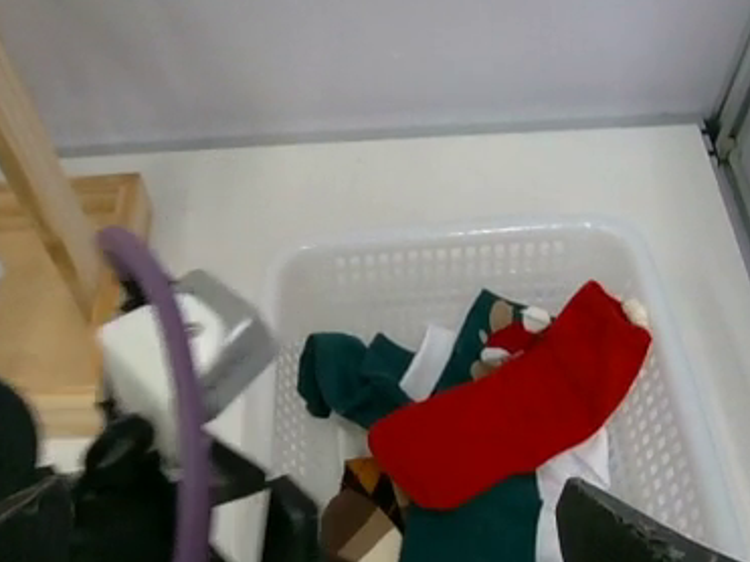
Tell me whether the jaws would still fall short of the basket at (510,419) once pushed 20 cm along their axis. Yes.
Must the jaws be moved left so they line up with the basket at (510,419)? No.
